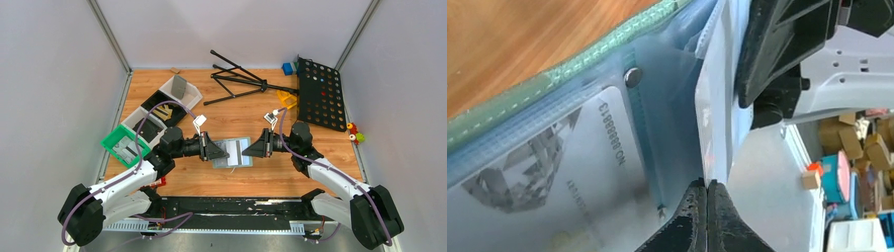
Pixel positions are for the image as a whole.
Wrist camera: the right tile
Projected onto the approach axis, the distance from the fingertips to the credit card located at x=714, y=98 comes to 0.8 inches.
